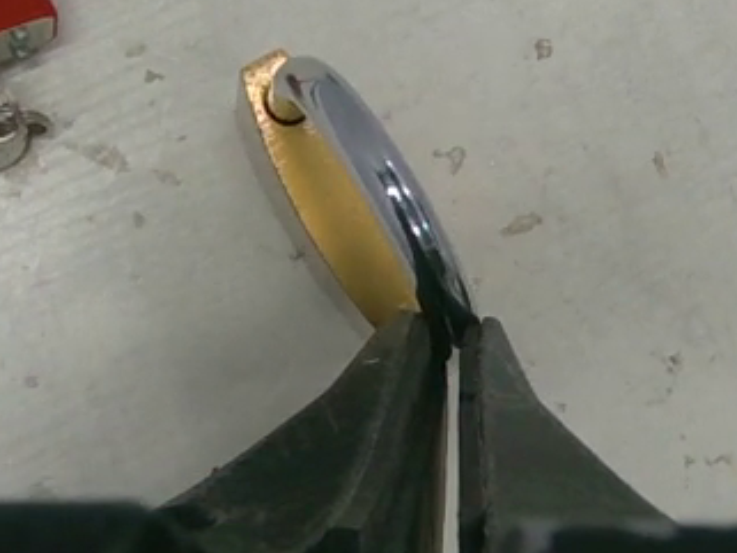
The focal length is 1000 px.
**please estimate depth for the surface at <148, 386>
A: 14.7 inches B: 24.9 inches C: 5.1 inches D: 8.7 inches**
D

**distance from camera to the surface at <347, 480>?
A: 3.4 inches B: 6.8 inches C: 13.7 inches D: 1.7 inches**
A

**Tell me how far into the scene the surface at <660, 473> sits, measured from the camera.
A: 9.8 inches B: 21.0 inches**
A

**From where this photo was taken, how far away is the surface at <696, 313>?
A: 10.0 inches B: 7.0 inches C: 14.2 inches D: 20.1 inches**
A

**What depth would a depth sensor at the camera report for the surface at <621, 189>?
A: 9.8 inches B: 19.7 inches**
A

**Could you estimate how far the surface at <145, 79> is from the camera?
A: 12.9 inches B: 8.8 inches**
B

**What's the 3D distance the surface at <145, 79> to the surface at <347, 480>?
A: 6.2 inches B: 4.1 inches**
A

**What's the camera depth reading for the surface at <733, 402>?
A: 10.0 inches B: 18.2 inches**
A

